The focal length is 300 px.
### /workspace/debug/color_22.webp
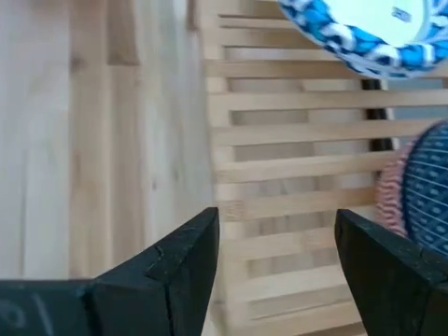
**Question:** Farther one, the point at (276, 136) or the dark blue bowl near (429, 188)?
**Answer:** point at (276, 136)

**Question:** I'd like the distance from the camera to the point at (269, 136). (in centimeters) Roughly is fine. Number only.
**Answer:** 23

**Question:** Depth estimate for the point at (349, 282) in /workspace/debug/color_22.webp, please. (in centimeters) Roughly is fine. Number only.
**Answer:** 9

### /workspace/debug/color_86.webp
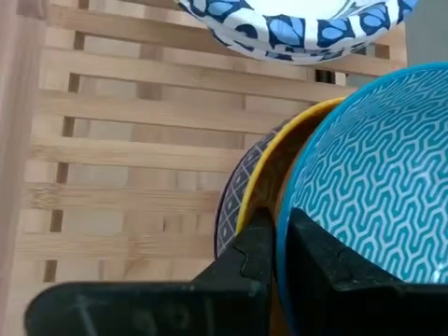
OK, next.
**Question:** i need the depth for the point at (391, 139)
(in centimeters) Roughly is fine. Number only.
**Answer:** 12

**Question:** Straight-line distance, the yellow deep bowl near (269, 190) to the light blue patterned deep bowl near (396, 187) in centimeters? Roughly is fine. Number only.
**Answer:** 7

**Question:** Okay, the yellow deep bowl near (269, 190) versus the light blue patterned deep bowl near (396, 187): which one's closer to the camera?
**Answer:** yellow deep bowl

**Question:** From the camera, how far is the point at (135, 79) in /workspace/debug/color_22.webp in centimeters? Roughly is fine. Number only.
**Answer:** 41

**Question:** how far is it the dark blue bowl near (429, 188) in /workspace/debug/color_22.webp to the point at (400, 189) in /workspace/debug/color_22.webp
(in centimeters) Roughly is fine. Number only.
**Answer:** 2

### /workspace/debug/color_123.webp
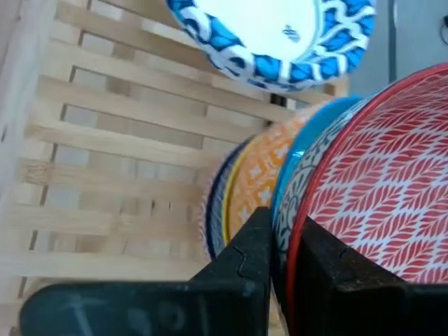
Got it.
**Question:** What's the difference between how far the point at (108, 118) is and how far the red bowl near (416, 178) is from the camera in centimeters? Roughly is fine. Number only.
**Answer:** 9

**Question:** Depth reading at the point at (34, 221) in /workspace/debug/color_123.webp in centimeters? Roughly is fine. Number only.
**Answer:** 19

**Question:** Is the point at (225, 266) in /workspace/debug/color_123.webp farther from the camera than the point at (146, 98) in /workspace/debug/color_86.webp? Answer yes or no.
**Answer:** No

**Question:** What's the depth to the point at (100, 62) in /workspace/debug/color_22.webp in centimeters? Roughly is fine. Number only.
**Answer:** 41

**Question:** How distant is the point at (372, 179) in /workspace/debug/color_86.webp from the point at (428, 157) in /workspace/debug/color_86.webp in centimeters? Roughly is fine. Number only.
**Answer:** 3

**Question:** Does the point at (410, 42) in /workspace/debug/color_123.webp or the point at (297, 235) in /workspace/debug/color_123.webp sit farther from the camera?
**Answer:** point at (410, 42) in /workspace/debug/color_123.webp

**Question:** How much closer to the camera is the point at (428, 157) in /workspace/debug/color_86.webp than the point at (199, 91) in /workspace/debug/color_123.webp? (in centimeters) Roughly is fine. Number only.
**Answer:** 11

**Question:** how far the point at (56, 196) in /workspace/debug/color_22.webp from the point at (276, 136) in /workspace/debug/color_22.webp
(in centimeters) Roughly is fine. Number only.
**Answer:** 27

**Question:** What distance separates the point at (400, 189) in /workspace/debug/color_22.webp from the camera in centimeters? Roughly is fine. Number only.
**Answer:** 17

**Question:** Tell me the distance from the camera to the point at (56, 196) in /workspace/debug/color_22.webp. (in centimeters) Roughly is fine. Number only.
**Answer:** 36

